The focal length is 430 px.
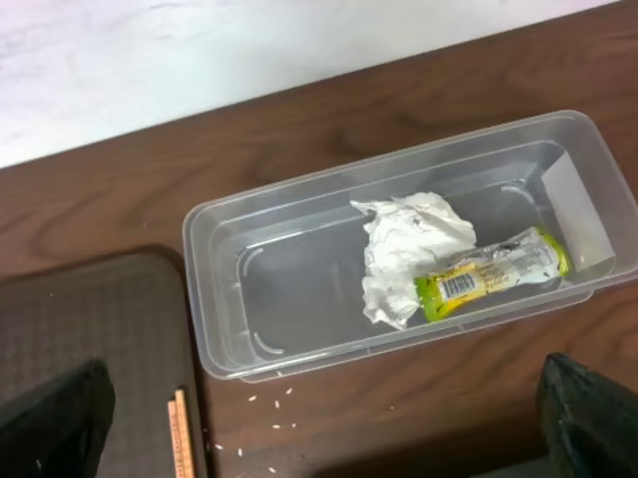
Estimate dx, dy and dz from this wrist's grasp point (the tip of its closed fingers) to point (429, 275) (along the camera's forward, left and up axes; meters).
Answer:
(0.271, -0.095, 0.004)

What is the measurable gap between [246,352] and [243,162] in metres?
0.20

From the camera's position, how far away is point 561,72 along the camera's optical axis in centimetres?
44.9

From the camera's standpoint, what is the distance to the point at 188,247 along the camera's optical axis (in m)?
0.33

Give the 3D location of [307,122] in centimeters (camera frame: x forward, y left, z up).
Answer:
(46.2, 1.2, 12.5)

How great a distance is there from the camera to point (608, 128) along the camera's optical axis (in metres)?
0.43

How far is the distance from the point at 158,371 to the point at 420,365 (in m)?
0.24

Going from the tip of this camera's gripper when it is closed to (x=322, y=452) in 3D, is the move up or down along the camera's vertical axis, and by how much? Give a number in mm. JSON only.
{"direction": "down", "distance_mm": 146}

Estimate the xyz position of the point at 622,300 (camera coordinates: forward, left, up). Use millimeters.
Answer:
(376, -266, -54)

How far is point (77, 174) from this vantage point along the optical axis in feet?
1.55

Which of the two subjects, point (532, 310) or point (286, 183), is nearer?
point (286, 183)

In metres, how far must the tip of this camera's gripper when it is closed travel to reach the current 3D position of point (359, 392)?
0.30

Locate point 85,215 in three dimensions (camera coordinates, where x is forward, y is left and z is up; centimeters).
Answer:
(45.6, 24.9, 2.5)

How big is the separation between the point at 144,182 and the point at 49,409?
42.1cm

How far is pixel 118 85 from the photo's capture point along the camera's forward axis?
0.42m

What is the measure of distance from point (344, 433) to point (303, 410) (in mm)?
40

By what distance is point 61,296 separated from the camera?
0.43 m

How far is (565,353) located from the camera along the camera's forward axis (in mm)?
368

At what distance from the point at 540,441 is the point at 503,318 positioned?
0.334 ft

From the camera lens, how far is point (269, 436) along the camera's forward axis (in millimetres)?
372

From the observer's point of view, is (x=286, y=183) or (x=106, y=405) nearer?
(x=106, y=405)

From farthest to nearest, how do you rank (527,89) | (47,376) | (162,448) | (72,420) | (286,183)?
(527,89) > (47,376) > (162,448) > (286,183) > (72,420)

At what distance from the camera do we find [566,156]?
0.34 meters

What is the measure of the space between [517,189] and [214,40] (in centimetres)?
31.4

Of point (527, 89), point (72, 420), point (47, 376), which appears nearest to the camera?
point (72, 420)

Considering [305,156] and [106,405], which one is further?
[305,156]

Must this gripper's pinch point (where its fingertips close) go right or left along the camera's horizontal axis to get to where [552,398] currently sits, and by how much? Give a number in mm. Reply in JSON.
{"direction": "right", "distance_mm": 49}
